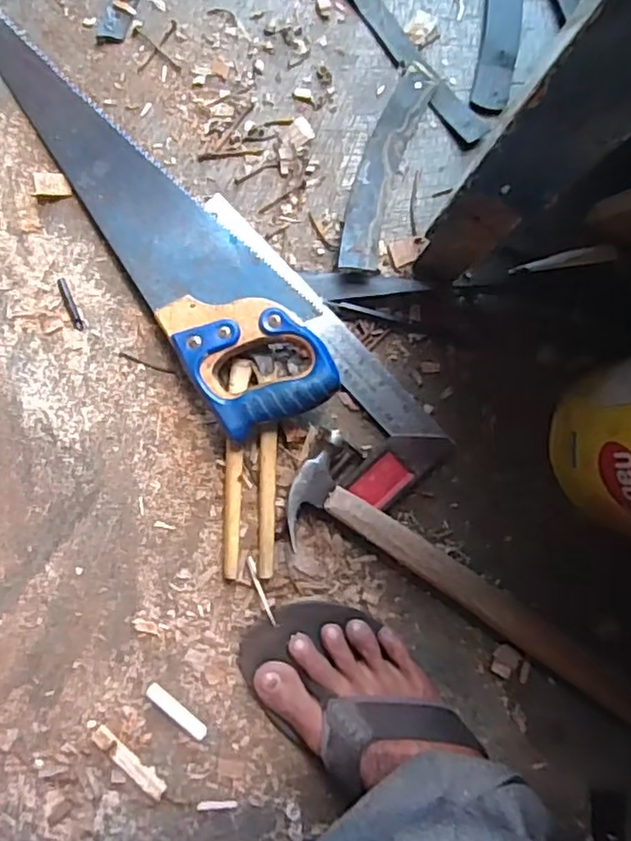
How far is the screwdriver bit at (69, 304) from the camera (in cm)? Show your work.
Edge pixels: (60, 277), (83, 332)
Actual size: about 5.4 cm
Size in pixels = sqrt((83 - 60)^2 + (332 - 277)^2) = 60 px
Focal length: about 640 px
Depth = focal length * actual size / size in pixels = 640 * 5.4 / 60 = 57.6 cm
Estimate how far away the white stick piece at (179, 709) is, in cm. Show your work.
Edge pixels: (147, 687), (205, 738)
Actual size: about 6.5 cm
Size in pixels = sqrt((205 - 147)^2 + (738 - 687)^2) = 77 px
Depth = focal length * actual size / size in pixels = 640 * 6.5 / 77 = 54.0 cm
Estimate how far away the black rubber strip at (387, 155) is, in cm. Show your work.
Edge pixels: (418, 63), (348, 273)
Actual size: about 20.3 cm
Size in pixels = sqrt((418 - 348)^2 + (273 - 63)^2) = 221 px
Depth = focal length * actual size / size in pixels = 640 * 20.3 / 221 = 58.8 cm
